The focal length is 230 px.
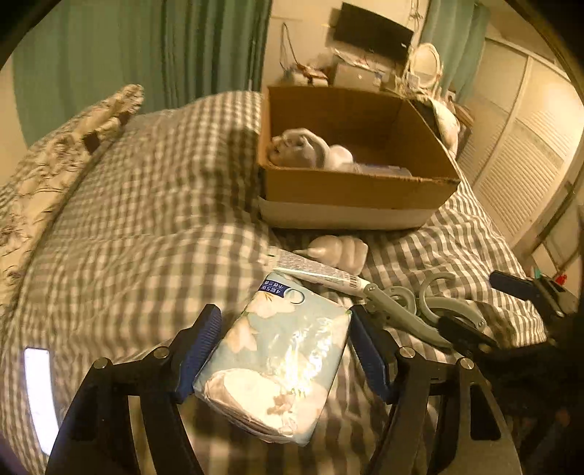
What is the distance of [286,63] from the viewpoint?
144.3 centimetres

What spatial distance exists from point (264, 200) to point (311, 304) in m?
0.129

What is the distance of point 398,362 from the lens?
0.231 feet

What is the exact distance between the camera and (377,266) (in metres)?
0.238

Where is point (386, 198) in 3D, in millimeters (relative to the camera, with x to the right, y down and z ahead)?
(99, -50, 197)

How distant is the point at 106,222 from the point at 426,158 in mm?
449

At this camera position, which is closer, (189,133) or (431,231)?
(431,231)

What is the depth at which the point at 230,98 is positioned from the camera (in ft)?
1.096

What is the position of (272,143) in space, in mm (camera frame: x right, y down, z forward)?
(-13, -123, 238)

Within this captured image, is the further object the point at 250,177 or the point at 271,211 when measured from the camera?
the point at 250,177

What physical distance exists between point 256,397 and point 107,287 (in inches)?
7.47

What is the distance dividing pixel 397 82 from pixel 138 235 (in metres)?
2.204

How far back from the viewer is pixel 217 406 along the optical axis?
0.070 metres

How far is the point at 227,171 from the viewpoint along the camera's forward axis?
256 mm

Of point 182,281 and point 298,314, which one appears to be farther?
point 182,281

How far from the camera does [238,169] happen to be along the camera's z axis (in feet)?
0.867

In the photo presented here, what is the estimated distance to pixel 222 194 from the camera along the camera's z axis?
0.795 feet
